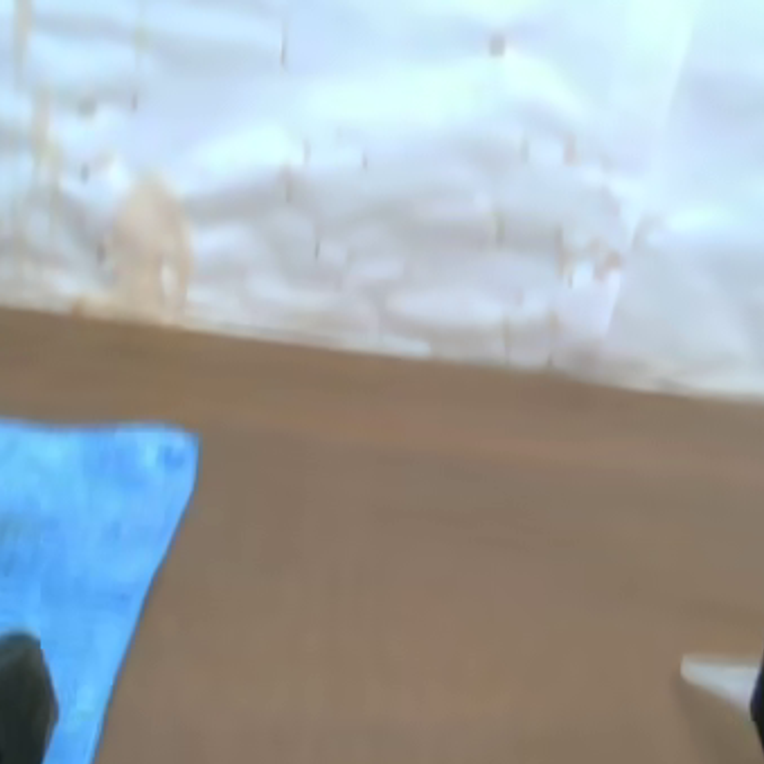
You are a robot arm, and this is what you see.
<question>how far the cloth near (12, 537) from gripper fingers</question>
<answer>Approximately 0.322 metres.</answer>
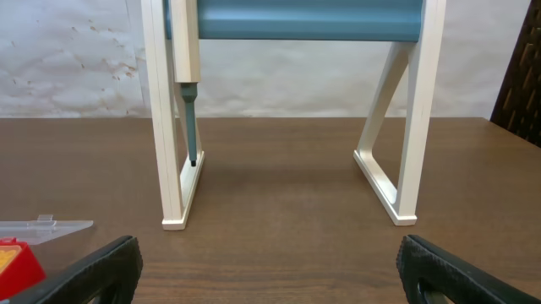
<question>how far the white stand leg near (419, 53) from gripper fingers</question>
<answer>Approximately 0.281 metres.</answer>
